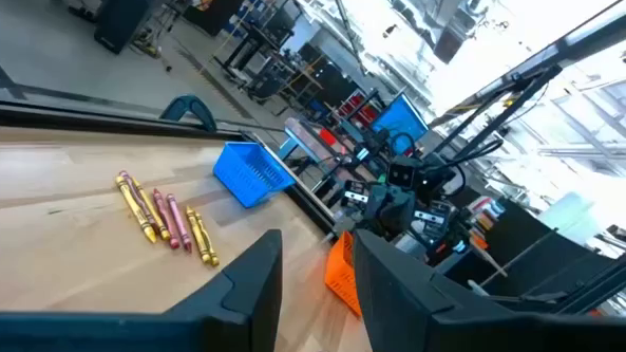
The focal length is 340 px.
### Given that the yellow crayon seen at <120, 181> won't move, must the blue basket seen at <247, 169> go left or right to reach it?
left

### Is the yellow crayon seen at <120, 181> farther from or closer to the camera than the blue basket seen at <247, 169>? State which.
closer

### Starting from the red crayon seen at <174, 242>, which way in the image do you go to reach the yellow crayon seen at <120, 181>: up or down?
up

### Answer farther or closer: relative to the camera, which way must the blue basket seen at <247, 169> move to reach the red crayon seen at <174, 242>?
closer

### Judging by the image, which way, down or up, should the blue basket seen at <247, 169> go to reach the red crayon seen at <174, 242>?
down

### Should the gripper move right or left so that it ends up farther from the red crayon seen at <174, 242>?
right

